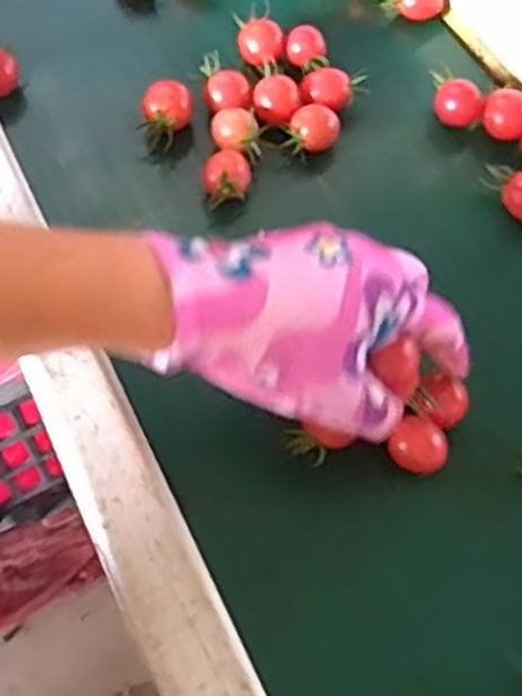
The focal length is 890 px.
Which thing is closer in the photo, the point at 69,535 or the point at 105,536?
the point at 105,536

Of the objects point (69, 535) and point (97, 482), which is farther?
point (69, 535)

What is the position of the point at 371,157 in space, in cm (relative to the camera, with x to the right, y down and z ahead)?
(6.6, -11.4, 52.5)

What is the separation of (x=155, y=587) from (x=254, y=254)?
0.443 feet

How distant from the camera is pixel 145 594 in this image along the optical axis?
1.143ft

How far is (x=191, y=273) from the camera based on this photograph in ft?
1.119

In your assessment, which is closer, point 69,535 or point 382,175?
point 382,175

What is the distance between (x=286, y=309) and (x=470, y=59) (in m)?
0.329

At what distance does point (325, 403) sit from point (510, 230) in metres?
0.217

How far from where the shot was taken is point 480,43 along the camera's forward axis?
1.836ft

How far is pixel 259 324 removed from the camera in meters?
0.338

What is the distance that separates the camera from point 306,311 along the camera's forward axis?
1.140ft

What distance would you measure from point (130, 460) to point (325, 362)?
9.2 centimetres

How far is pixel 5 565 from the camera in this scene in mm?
741

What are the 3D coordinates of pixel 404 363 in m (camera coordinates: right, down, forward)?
(0.062, 0.006, 0.386)

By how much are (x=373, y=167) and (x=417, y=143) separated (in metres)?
0.034

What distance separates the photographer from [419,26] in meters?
0.591

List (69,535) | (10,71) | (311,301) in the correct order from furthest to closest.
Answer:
(69,535), (10,71), (311,301)

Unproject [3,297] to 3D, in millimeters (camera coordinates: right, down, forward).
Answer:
(-92, -18, 316)

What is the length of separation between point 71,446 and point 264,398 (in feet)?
0.278

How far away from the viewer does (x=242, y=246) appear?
36.6cm

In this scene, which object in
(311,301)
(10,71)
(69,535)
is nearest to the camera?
(311,301)

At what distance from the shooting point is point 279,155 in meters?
0.513
